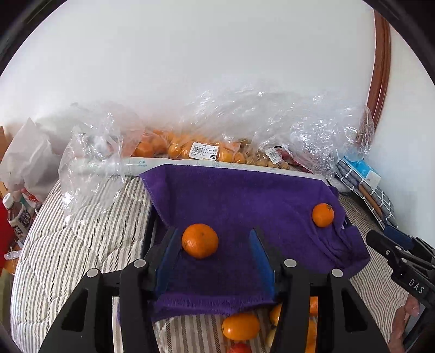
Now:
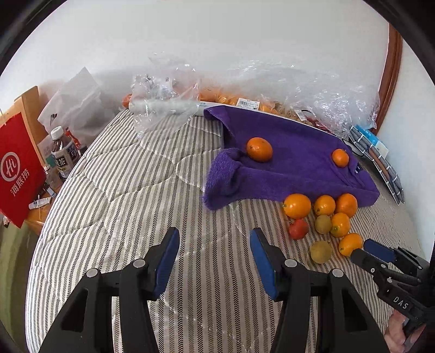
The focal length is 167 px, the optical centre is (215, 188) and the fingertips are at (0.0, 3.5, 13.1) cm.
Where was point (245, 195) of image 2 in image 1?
[172, 315]
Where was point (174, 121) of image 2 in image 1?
[109, 190]
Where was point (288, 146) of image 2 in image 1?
[250, 214]
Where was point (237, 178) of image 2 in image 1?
[152, 311]
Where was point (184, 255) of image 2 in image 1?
out of view
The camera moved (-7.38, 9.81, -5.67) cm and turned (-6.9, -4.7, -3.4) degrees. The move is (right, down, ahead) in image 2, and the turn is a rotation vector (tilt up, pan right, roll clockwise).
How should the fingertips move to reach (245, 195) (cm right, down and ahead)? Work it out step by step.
Match in image 1: (172, 315)
Lens distortion: too large to triangulate
Depth by eye ≈ 20.0 cm
Right of the camera = (x − centre x) × depth ÷ focal length = (245 − 215) × 20.0 ÷ 167 = 3.6 cm
Down from the camera = (y − centre y) × depth ÷ focal length = (195 − 188) × 20.0 ÷ 167 = 0.8 cm
From the fingertips = (right, down, depth) − fingertips = (3.6, 0.8, 20.0) − (0.0, 3.5, 13.1) = (3.6, -2.7, 6.9) cm
Would the fingertips close on that exact spot? no
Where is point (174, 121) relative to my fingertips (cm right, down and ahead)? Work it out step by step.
Match in image 1: (109, 190)
Lens distortion: too large to triangulate
Depth by eye ≈ 30.2 cm
Right of the camera ≈ -8.0 cm
Down from the camera ≈ -13.1 cm
From the fingertips = (right, down, depth) − fingertips = (-8.0, -13.1, 30.2) − (0.0, 3.5, 13.1) = (-8.0, -16.6, 17.1) cm
Would the fingertips close on that exact spot? no
